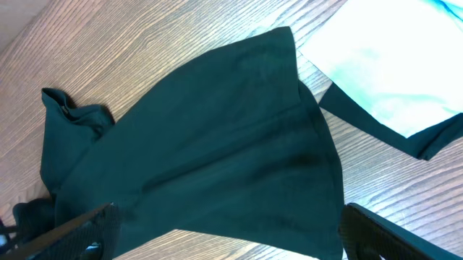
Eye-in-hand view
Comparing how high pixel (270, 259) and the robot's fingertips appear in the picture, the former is lower.
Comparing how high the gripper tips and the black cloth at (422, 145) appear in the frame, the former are lower.
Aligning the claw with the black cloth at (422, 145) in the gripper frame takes 24.1 centimeters right and 6.9 centimeters down.
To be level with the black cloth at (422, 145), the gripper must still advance 18.7 centimeters.
